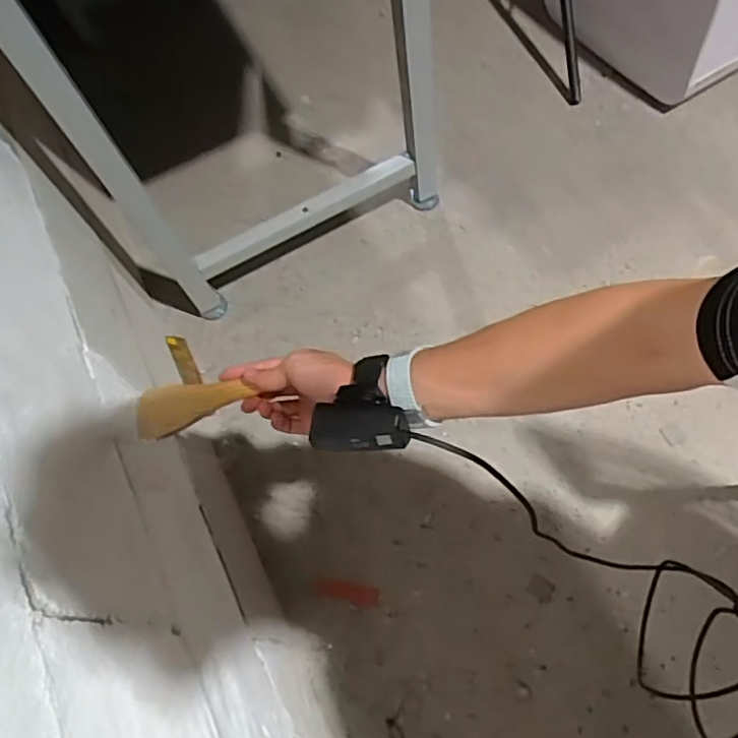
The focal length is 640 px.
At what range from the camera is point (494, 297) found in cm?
106.4

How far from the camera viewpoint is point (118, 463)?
57.9cm

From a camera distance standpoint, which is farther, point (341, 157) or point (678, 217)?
point (341, 157)

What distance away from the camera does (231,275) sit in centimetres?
115.1

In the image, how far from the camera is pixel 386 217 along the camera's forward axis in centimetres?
117.0

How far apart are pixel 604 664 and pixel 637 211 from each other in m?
0.76

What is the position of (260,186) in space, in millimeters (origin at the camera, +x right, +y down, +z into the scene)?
(-215, -363, 1267)

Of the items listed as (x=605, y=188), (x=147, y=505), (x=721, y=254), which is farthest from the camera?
(x=605, y=188)

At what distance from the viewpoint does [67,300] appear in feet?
2.21

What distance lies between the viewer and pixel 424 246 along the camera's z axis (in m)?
1.12

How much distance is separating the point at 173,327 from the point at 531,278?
62.2 cm

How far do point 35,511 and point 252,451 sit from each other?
580 millimetres

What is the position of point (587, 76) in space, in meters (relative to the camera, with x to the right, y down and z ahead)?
(0.439, -0.588, 1.282)

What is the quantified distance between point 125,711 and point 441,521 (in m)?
0.59

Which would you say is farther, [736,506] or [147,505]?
[736,506]

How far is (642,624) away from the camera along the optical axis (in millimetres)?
803

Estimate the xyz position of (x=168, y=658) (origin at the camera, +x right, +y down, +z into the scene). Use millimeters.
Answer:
(-148, 212, 468)

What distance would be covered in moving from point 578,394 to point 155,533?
39.0 centimetres

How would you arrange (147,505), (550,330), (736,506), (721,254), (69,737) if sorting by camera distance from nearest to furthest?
(69,737), (550,330), (147,505), (736,506), (721,254)

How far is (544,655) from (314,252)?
0.74 meters

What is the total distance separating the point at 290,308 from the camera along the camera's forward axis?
3.635 feet

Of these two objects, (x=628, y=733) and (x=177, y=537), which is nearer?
(x=177, y=537)

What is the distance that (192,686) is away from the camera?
484 millimetres
